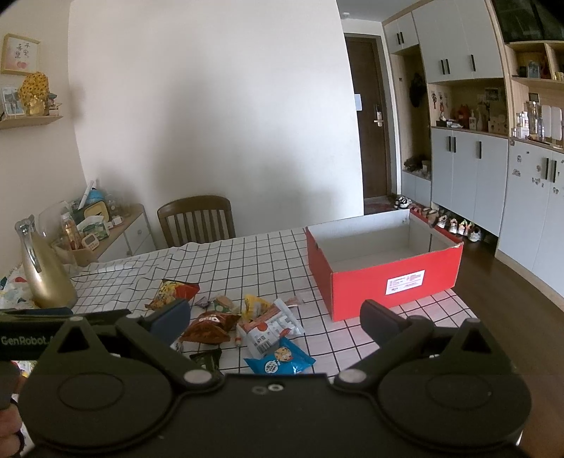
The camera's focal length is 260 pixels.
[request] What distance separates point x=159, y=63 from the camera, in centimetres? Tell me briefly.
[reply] The camera is 106.2 cm from point x=159, y=63.
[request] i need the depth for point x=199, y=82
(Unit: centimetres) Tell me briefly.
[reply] Approximately 114.7 cm.
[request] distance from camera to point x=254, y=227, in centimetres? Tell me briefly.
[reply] Close to 152.3 cm.
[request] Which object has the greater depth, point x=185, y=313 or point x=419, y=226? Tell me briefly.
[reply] That would be point x=419, y=226.
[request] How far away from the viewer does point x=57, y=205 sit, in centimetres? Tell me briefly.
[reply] 91.2 cm.
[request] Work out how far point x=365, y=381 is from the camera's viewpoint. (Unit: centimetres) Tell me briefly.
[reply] It's 5.4 cm away.
